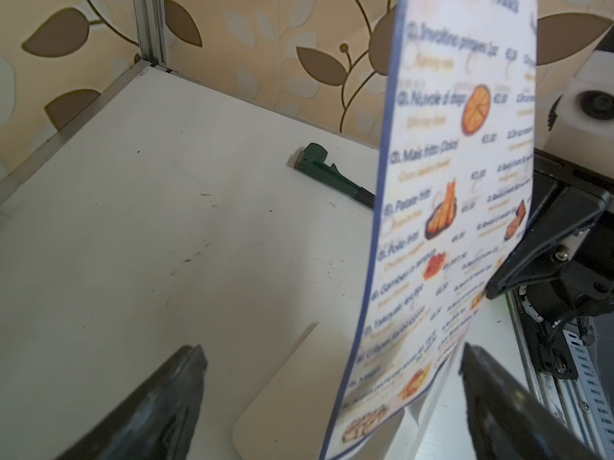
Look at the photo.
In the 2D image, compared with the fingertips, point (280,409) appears lower.
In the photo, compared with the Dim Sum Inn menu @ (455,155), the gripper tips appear lower.
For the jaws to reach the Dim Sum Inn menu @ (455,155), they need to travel 4 centimeters right, 6 centimeters up and 2 centimeters forward.
